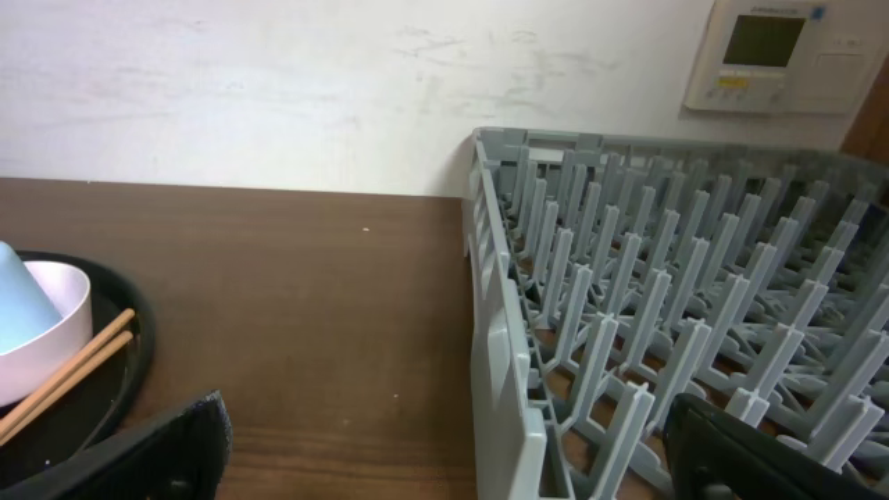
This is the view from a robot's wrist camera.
the round black tray at pixel (x=85, y=415) vertical alignment error from the gripper axis, hand camera:
down 14.3 cm
fingertips to the round black tray at pixel (x=85, y=415) along approach axis:
13.9 cm
range to the light-blue cup at pixel (x=29, y=314) from gripper tips:
33.3 cm
